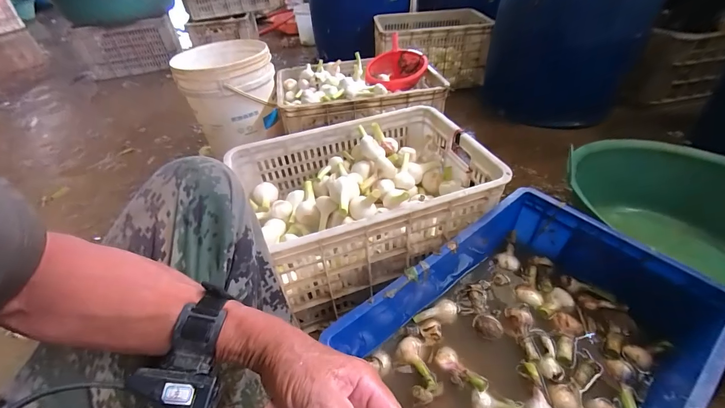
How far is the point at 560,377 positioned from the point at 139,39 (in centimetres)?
270.7

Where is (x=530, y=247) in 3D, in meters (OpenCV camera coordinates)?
(0.367, 0.094, 0.703)

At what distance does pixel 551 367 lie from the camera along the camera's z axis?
0.513 meters

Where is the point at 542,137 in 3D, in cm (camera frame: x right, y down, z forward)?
(69.6, -25.5, 124.3)

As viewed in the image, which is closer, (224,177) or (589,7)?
(224,177)

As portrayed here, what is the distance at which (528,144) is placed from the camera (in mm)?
1203

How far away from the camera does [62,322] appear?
0.258 meters

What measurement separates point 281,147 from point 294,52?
1.886m

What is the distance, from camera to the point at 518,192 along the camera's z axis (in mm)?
644

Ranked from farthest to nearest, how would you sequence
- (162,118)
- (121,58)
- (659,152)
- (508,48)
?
(121,58), (162,118), (508,48), (659,152)

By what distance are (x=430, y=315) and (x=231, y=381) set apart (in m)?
0.340

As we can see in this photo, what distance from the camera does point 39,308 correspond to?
0.837 ft

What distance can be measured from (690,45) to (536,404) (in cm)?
143.7

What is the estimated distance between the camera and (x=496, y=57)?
147.2cm

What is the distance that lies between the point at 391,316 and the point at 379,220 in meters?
0.186

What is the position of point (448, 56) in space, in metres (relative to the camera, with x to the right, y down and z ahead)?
(0.430, -0.735, 1.606)

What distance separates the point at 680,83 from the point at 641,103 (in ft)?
0.431

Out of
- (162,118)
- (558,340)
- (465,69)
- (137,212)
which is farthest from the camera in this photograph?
(162,118)

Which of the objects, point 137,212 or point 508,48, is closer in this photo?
point 137,212

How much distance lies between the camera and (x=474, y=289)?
2.033 feet

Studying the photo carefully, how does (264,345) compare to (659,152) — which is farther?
(659,152)

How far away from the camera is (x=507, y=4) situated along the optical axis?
1261 mm

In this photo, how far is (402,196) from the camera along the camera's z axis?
64.8 centimetres
